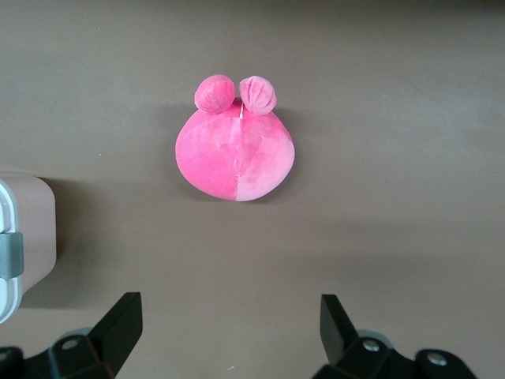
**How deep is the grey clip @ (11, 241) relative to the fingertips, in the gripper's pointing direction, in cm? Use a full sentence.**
Only counting the approach direction, the grey clip @ (11, 241) is forward of the fingertip plane by 26.2 cm.

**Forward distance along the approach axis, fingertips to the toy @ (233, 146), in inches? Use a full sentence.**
Counting only the direction the gripper points, the toy @ (233, 146) is ahead of the jaw tips by 10.9 in.

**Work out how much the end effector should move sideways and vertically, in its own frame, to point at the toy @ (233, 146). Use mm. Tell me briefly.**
Move 15 mm left and 90 mm up.

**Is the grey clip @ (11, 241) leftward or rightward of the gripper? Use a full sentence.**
Relative to the gripper, the grey clip @ (11, 241) is on the left.

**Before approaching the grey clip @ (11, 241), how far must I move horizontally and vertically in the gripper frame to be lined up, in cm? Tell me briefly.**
The gripper should go 32.9 cm left and 4.1 cm down.

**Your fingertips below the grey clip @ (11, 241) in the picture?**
Yes.

